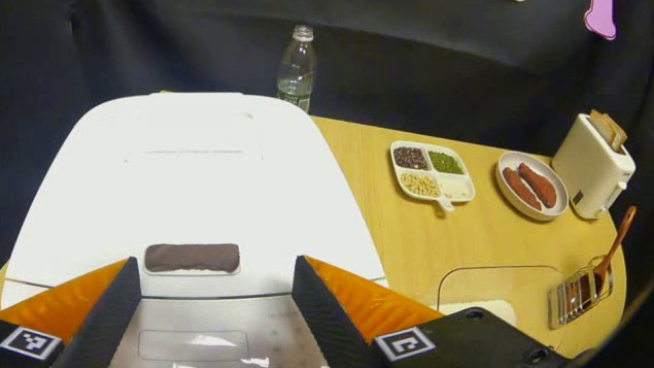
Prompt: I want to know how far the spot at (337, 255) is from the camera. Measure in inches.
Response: The spot at (337, 255) sits about 7.8 in away.

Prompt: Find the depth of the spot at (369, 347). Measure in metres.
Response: The depth is 0.092 m.

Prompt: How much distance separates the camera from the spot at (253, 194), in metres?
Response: Somewhere near 0.221 m.

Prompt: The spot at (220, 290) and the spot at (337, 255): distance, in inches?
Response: 2.8 in

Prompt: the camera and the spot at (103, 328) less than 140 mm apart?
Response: Yes.

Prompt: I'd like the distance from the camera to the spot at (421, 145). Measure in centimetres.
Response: Maybe 60.3 cm.

